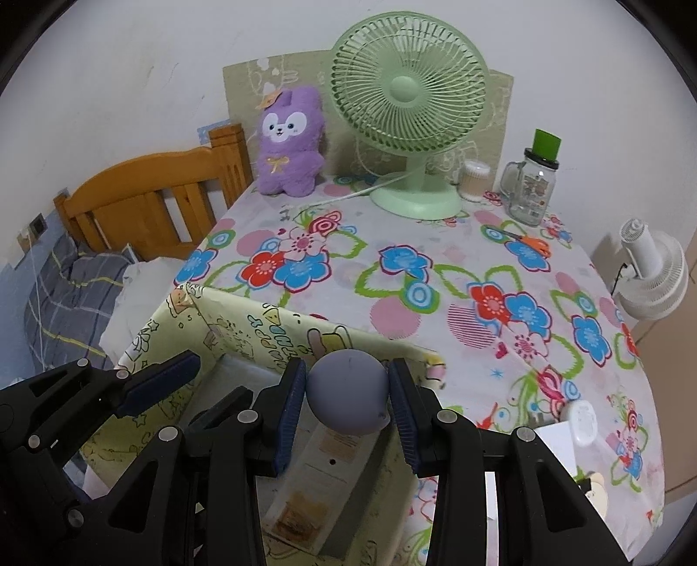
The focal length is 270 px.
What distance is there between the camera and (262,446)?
0.07m

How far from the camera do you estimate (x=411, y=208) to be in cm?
41.2

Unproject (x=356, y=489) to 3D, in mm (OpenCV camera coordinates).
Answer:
(7, 129, 148)

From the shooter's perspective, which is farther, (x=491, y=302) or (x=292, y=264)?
(x=292, y=264)

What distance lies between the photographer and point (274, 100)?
391 millimetres

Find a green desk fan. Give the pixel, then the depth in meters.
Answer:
(410,113), 0.267 meters

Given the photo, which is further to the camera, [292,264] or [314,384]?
[292,264]

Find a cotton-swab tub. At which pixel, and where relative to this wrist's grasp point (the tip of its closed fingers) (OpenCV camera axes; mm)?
(475, 179), offset (247, -266, 308)

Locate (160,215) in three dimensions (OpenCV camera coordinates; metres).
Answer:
(-0.540, -0.240, 0.613)

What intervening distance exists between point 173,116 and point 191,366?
65.2 centimetres

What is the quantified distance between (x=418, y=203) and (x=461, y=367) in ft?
0.92

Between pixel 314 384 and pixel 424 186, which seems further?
pixel 424 186

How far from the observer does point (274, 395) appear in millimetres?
90

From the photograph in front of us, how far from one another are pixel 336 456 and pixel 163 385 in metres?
0.12

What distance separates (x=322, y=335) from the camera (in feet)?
0.52

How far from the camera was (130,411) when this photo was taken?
85 millimetres

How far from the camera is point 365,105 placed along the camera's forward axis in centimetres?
28.0

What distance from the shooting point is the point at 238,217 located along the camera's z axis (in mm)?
435

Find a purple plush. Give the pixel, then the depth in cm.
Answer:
[290,139], 40.8 cm

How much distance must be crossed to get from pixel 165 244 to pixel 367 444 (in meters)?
0.82
